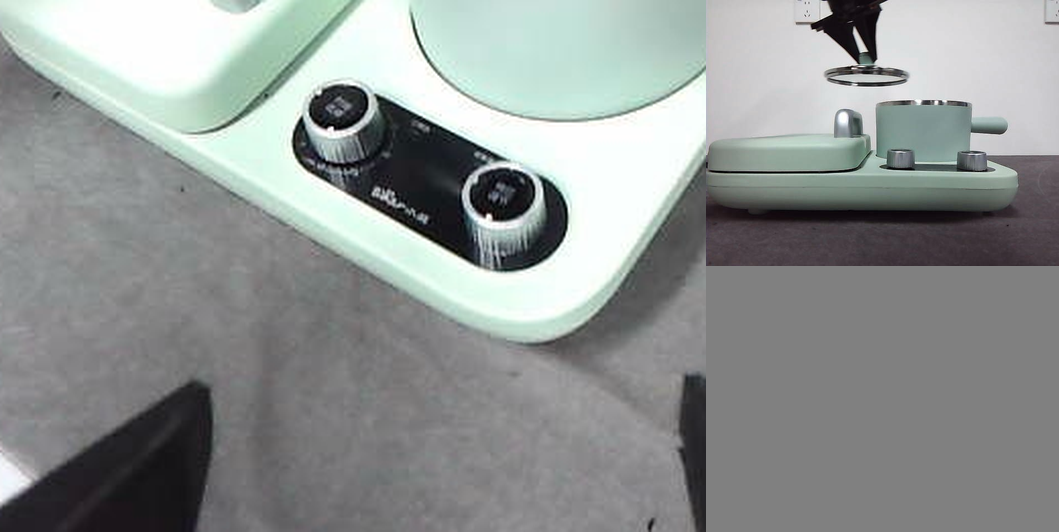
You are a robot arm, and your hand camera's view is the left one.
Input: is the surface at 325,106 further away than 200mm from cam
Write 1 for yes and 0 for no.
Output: 1
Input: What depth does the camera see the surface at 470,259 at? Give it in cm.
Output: 36.5cm or so.
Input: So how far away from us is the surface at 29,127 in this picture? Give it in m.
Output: Close to 0.522m.
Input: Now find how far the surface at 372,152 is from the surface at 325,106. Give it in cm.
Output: About 2.8cm, straight-line.
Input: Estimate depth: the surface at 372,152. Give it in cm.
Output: I'd estimate 39.9cm.
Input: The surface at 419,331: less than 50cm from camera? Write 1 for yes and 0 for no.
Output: 1
